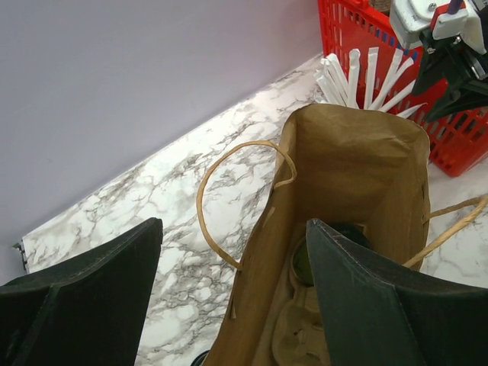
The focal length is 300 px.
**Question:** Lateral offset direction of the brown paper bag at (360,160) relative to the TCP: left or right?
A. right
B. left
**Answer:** A.

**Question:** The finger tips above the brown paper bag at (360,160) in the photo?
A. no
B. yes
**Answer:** A.

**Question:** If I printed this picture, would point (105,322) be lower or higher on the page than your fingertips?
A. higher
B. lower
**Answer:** B.

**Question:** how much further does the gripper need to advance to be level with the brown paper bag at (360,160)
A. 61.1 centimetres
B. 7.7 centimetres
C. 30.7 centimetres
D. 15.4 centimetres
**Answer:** D.

